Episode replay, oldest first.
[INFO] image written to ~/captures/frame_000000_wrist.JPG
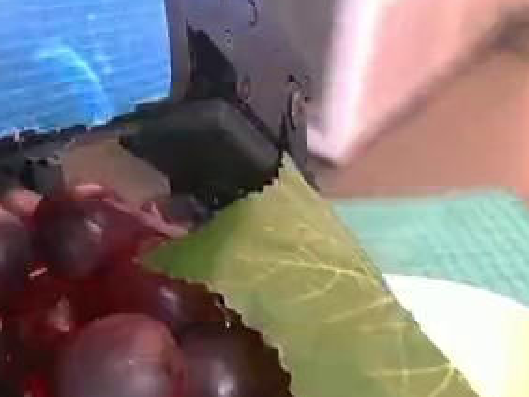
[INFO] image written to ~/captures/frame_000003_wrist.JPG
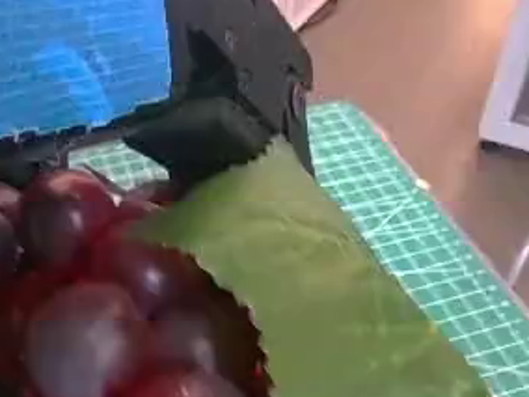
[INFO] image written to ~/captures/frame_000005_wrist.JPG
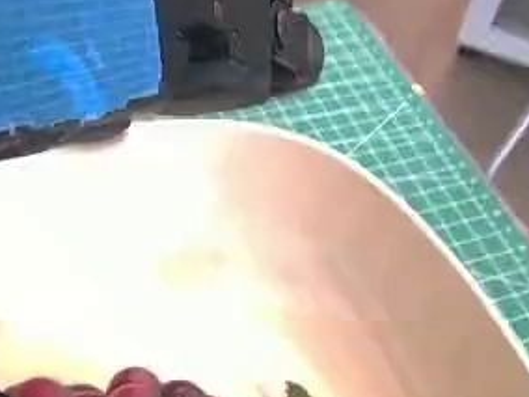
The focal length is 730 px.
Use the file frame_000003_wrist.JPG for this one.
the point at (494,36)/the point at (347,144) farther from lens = point at (494,36)
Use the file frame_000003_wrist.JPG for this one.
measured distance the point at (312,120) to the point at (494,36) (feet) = 6.5
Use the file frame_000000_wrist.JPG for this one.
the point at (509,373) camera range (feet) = 1.0
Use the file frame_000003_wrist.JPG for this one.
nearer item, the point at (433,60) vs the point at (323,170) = point at (323,170)
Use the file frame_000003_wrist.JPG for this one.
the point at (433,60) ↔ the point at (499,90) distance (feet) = 1.5
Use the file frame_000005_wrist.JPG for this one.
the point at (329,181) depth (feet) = 0.9
